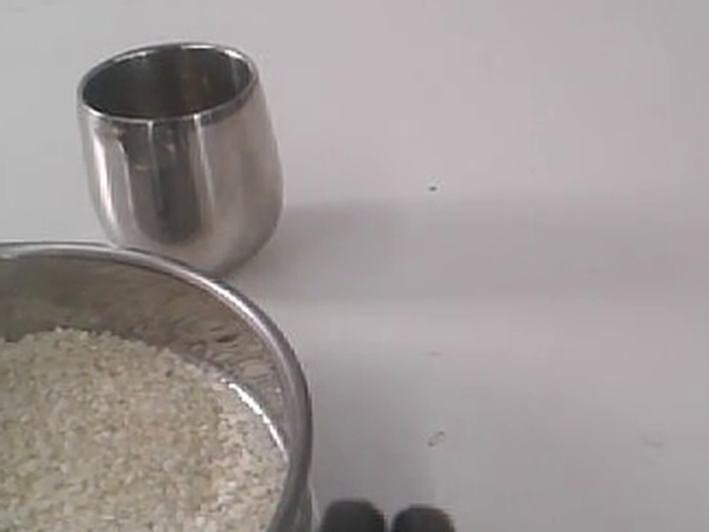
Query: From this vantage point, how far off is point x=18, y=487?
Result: ~0.331 m
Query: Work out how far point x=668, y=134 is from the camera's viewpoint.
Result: ~0.510 m
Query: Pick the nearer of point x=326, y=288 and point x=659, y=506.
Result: point x=659, y=506
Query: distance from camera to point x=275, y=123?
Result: ~0.549 m
